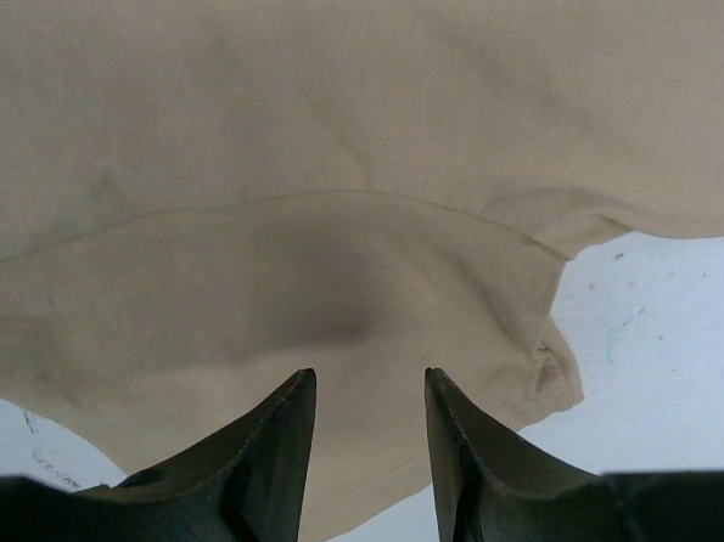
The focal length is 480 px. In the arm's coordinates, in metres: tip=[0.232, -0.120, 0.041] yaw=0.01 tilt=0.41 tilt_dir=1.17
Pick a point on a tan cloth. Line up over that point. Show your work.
Tan cloth: at (258, 188)
Going straight down, the gripper lands at: (359, 325)
Gap right in the image ≈ -0.030 m
Gap up in the image ≈ 0.051 m
Image right, in the arm's axes = (cos(yaw), sin(yaw)) = (cos(0.01), sin(0.01)) = (1.000, 0.010)
Image up, in the arm's axes = (-sin(yaw), cos(yaw)) = (-0.010, 1.000)
Move = gap right × image right + gap up × image up = -0.030 × (1.000, 0.010) + 0.051 × (-0.010, 1.000) = (-0.031, 0.051) m
Goal = tip + move = (0.232, -0.120) + (-0.031, 0.051) = (0.201, -0.069) m
Length of the move = √((-0.031)² + 0.051²) = 0.060 m
Lined up already (within 0.02 m)? 0.060 ≥ 0.02, so no
